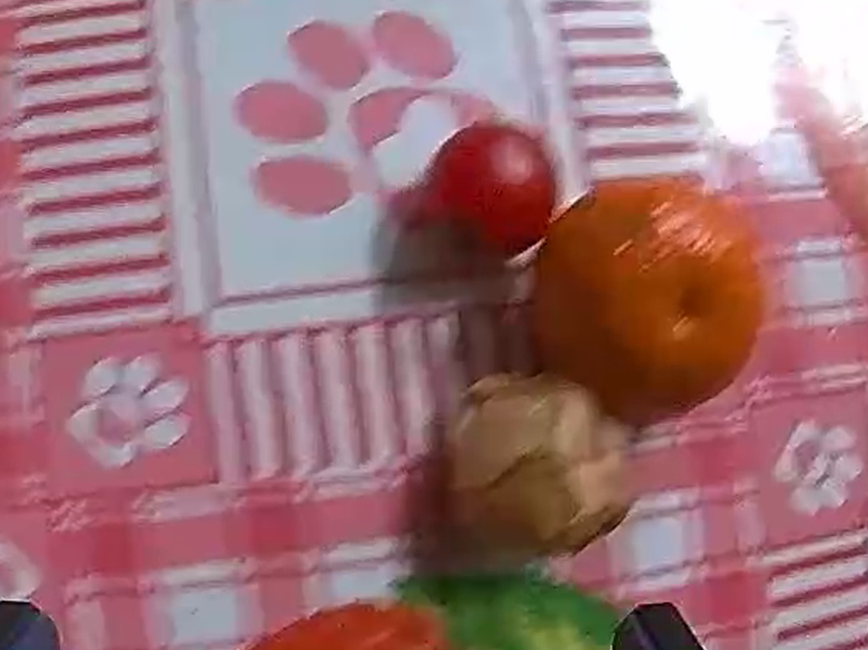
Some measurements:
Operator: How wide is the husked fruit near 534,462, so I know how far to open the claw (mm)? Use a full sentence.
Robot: Edge to edge, the husked fruit near 534,462 spans 31 mm.
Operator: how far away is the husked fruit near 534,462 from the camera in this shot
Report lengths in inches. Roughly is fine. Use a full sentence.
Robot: The distance from the camera to the husked fruit near 534,462 is 6 in.
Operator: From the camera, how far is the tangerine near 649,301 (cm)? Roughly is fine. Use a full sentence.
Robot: From where the picture was taken, the tangerine near 649,301 is about 14 cm away.
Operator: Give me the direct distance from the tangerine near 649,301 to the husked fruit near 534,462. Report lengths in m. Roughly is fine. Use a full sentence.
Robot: The 3D distance between the tangerine near 649,301 and the husked fruit near 534,462 comes to 0.03 m.
